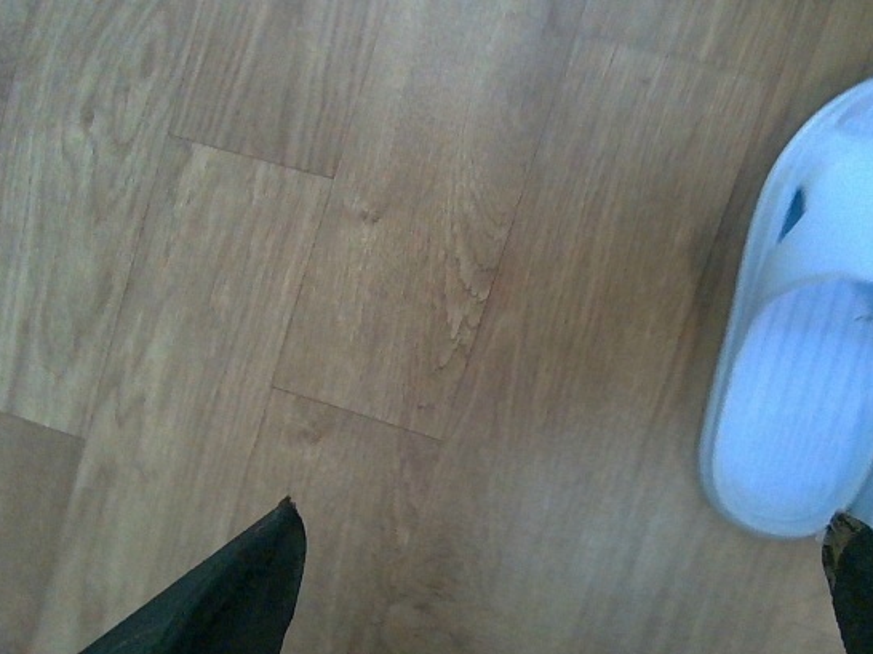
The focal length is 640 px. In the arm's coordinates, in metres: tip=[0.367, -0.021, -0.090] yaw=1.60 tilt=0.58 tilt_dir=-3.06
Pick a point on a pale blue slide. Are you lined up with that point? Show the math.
Pale blue slide: at (787, 408)
Where the gripper would land: (526, 455)
Gap right in the picture ≈ 0.129 m
Gap up in the picture ≈ 0.027 m
Picture right, in the arm's axes = (cos(yaw), sin(yaw)) = (cos(1.60), sin(1.60)) = (-0.029, 1.000)
Picture up, in the arm's axes = (-sin(yaw), cos(yaw)) = (-1.000, -0.029)
Move = gap right · picture right + gap up · picture up = 0.129 · (-0.029, 1.000) + 0.027 · (-1.000, -0.029) = (-0.031, 0.128) m
New position = tip + move = (0.367, -0.021) + (-0.031, 0.128) = (0.336, 0.107) m
Length of the move = √((-0.031)² + 0.128²) = 0.132 m
Lined up (within 0.02 m)? 0.132 ≥ 0.02, so no
